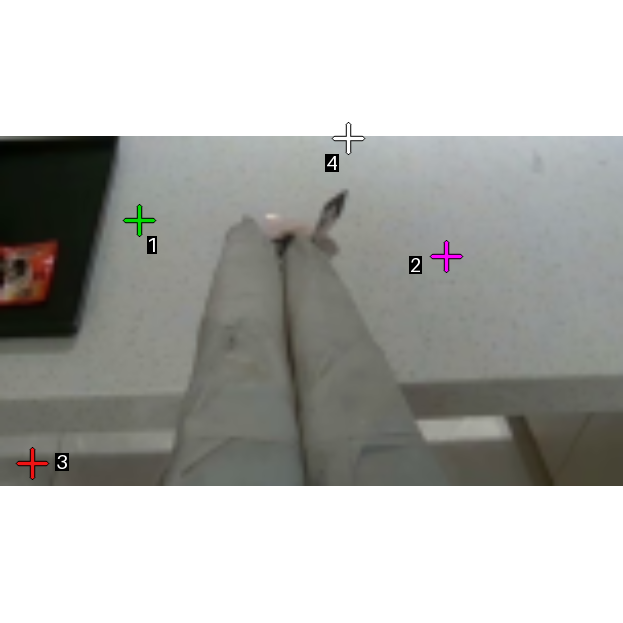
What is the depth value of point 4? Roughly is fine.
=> 58 centimeters.
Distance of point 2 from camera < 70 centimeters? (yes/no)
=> Yes.
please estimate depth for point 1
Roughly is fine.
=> 48 centimeters.
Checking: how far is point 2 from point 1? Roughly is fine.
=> 24 centimeters.
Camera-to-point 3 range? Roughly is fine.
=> 127 centimeters.
